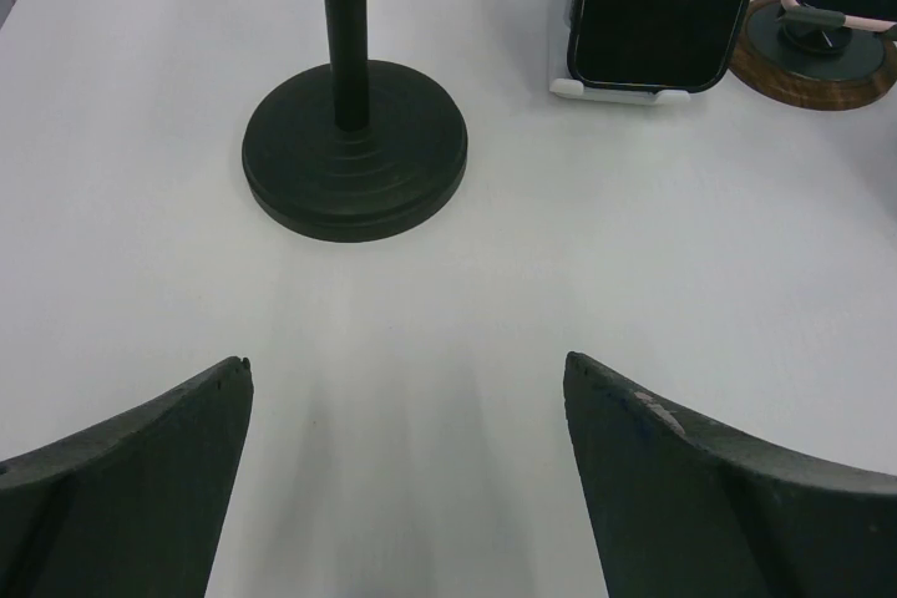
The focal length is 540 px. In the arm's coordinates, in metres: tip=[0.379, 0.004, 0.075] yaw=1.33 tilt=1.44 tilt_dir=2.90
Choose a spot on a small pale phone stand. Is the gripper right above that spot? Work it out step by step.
Small pale phone stand: at (568, 87)
Going straight down, the gripper lands at: (415, 438)
Offset right in the image ~ 0.081 m
Offset up in the image ~ 0.172 m
Image right, in the arm's axes = (cos(yaw), sin(yaw)) = (cos(1.33), sin(1.33)) = (0.238, 0.971)
Image up, in the arm's axes = (-sin(yaw), cos(yaw)) = (-0.971, 0.238)
Move = offset right * image right + offset up * image up = 0.081 * (0.238, 0.971) + 0.172 * (-0.971, 0.238) = (-0.148, 0.120) m
New position = tip + move = (0.379, 0.004) + (-0.148, 0.120) = (0.231, 0.124) m
Distance to move = sqrt((-0.148)**2 + 0.120**2) = 0.191 m
Lined up (within 0.02 m)? 0.191 >= 0.02, so no
